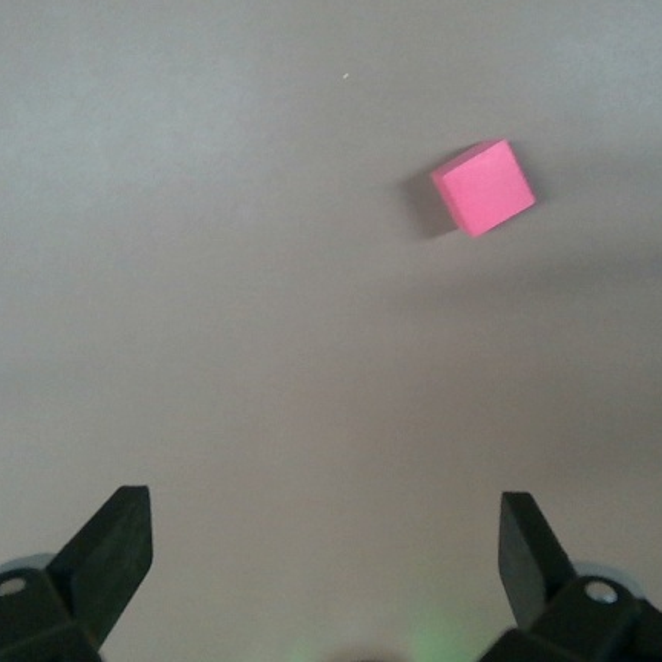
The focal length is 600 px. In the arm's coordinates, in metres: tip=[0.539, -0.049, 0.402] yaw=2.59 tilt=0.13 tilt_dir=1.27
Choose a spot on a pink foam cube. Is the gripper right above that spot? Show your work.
Pink foam cube: at (483, 186)
Where the gripper would land: (338, 276)
Error right in the image ≈ 0.122 m
Error up in the image ≈ 0.082 m
Image right, in the arm's axes = (cos(yaw), sin(yaw)) = (cos(2.59), sin(2.59)) = (-0.852, 0.524)
Image up, in the arm's axes = (-sin(yaw), cos(yaw)) = (-0.524, -0.852)
Move = error right × image right + error up × image up = 0.122 × (-0.852, 0.524) + 0.082 × (-0.524, -0.852) = (-0.147, -0.006) m
New position = tip + move = (0.539, -0.049) + (-0.147, -0.006) = (0.392, -0.055) m
Length of the move = √((-0.147)² + (-0.006)²) = 0.147 m
Lined up (within 0.02 m)? 0.147 ≥ 0.02, so no
